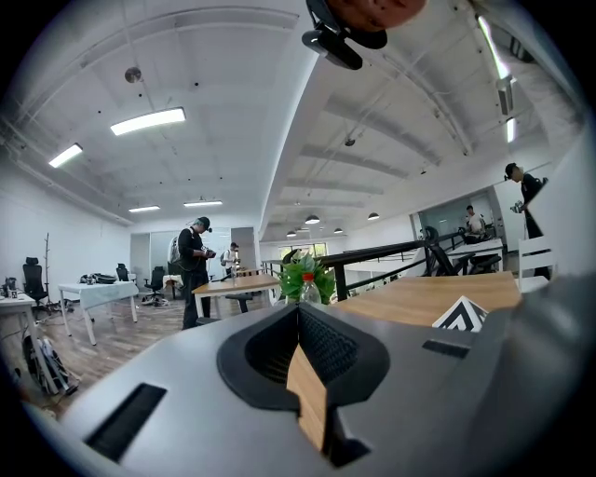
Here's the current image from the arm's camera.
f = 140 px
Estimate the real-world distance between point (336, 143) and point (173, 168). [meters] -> 4.421 m
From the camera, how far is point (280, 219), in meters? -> 6.084 m
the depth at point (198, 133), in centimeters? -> 217.7 cm
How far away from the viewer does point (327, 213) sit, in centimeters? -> 679.2 cm
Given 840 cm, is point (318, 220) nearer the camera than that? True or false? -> true
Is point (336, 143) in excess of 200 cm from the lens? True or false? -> true
